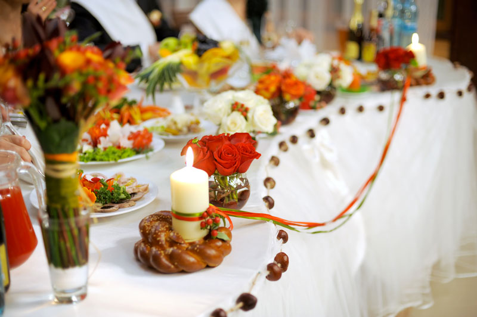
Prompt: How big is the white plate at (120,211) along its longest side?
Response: 0.26 metres.

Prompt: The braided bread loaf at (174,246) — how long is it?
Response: 0.17 metres.

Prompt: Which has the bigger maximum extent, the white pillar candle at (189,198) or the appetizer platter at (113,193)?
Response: The appetizer platter.

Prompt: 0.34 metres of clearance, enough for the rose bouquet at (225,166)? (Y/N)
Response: Y.

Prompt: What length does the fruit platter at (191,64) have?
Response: 0.34 metres.

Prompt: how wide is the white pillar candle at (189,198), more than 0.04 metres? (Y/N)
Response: Y.

